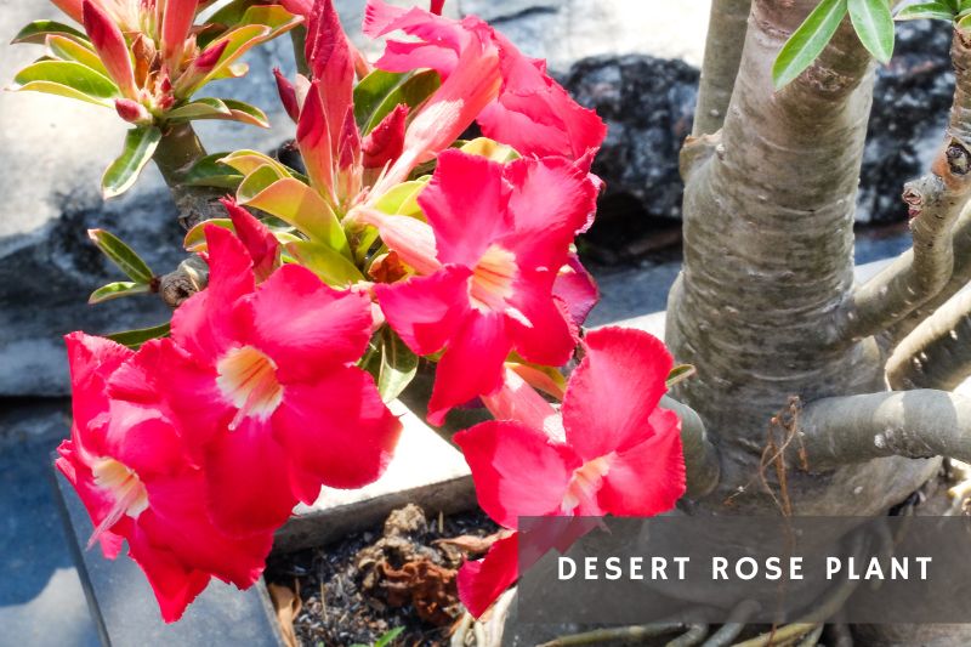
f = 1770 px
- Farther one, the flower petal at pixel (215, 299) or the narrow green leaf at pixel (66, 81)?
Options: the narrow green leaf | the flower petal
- the narrow green leaf
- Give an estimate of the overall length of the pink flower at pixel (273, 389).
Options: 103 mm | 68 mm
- 68 mm
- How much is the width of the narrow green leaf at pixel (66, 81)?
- 11 mm
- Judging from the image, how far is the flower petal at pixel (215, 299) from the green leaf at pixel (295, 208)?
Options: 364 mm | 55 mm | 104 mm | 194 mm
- 55 mm
